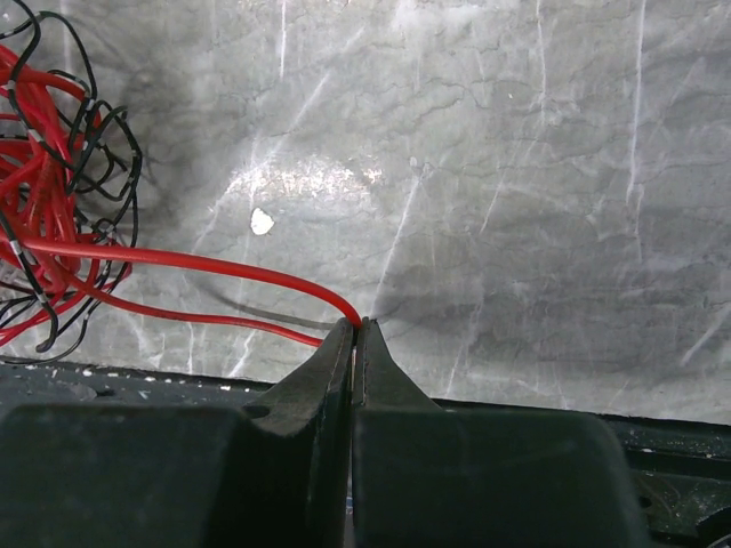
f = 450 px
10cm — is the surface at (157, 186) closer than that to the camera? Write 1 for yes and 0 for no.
0

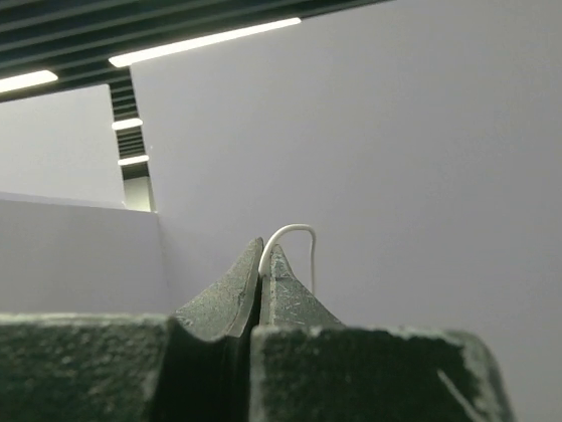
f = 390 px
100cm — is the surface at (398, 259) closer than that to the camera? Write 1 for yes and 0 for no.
1

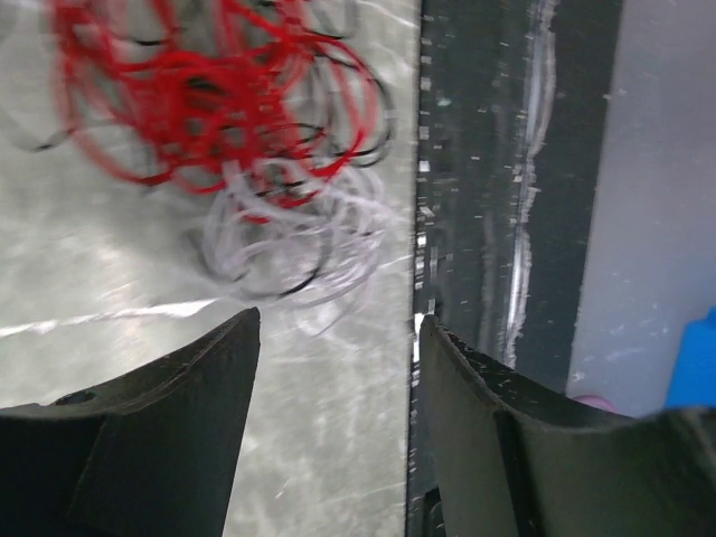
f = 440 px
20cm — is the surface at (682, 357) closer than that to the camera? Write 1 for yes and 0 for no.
0

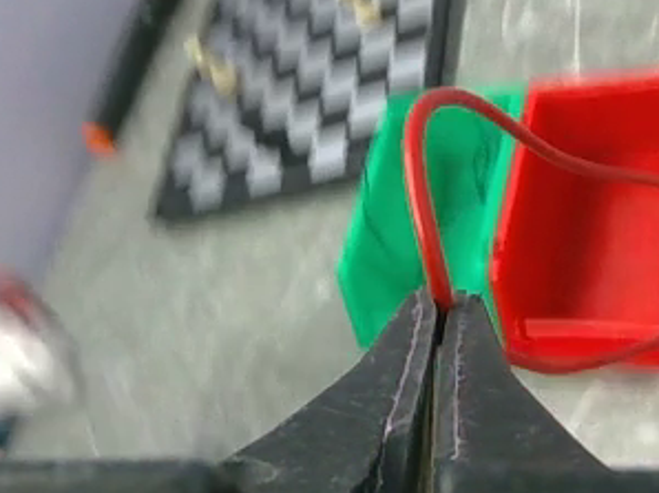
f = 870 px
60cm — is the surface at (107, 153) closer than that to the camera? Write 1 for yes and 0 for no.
0

